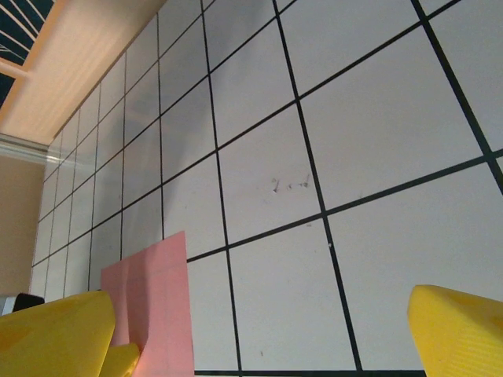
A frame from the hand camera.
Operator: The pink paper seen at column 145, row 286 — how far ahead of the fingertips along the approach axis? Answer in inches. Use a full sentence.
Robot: In the gripper's forward direction, the gap from the tips to the pink paper measures 7.9 inches.
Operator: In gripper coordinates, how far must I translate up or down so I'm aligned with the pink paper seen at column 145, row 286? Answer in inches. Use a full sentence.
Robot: The TCP, moving up or down in the end effector's frame to center on the pink paper seen at column 145, row 286, needs to go 7.2 inches down.
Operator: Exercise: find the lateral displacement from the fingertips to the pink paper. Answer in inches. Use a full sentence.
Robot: The horizontal offset in the image from the tool tip to the pink paper is 4.9 inches left.
